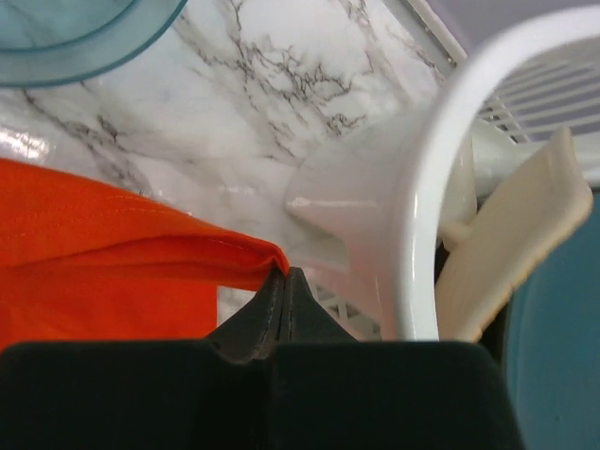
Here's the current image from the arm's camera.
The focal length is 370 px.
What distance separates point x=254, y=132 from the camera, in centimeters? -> 25.0 centimeters.
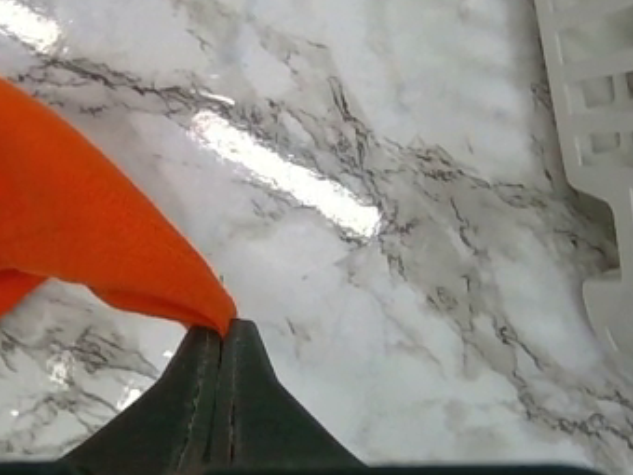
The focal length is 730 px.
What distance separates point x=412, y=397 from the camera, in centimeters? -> 35.6 centimeters.
